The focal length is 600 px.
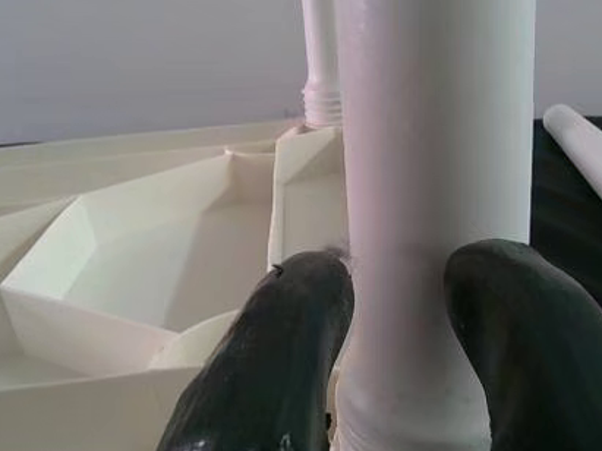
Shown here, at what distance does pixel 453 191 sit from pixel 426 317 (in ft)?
0.073

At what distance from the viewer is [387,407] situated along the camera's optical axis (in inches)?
4.16

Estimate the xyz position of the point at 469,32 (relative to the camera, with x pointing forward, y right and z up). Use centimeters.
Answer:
(8.5, 2.5, 2.9)

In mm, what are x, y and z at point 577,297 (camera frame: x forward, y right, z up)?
(69, 33, -9)

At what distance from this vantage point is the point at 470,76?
8.7 centimetres

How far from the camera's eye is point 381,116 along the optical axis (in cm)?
9.4

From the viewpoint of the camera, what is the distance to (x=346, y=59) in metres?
0.097

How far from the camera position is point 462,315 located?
8.3 cm

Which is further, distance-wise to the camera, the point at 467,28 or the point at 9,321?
the point at 9,321

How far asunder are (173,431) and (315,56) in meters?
0.292

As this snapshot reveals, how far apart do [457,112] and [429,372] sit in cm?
4.5

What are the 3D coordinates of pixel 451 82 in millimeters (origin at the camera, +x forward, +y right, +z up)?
(88, 23, 22)

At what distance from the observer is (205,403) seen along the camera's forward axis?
62mm

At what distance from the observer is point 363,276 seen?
0.105 meters

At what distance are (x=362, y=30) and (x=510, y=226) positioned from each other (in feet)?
0.133

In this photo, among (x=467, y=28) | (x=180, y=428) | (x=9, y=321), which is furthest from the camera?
(x=9, y=321)

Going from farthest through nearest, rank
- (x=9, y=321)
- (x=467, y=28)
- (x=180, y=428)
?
(x=9, y=321) > (x=467, y=28) > (x=180, y=428)

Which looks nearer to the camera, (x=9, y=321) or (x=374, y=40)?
(x=374, y=40)

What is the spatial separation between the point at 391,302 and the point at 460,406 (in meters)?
0.022

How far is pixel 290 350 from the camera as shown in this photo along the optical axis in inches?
2.64

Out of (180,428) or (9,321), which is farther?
(9,321)

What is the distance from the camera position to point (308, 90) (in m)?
0.329

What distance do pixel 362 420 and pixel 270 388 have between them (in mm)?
55
